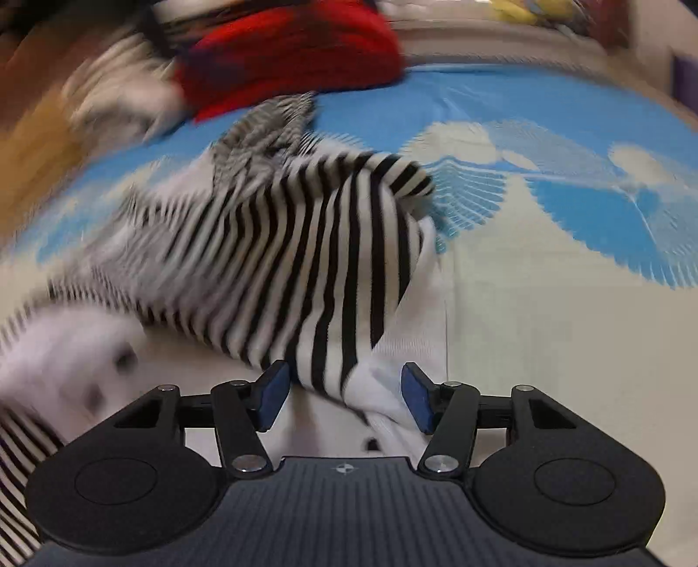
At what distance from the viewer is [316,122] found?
51.5cm

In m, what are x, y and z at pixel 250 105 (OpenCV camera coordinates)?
(-0.241, -0.471, 0.713)

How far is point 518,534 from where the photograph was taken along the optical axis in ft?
0.117

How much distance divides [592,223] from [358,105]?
1.577ft

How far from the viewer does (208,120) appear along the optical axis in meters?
0.724

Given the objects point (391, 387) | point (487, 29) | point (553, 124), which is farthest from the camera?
point (487, 29)

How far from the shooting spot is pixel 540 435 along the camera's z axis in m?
0.059

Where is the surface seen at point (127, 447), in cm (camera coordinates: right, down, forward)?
(-4.6, 3.3, 5.3)

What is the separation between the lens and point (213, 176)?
14.92 inches

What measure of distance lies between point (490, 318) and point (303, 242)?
13.9 centimetres

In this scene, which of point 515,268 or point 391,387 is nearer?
point 391,387

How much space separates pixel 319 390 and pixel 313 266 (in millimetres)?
89

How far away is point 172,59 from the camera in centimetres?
65.7

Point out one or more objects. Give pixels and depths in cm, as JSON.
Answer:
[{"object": "folded red blanket", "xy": [287, 47], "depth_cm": 58.3}]

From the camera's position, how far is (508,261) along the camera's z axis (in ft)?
0.711

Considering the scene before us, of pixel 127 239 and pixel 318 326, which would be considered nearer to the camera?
pixel 318 326

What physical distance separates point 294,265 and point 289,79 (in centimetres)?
64.8

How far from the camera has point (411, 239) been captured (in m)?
0.211
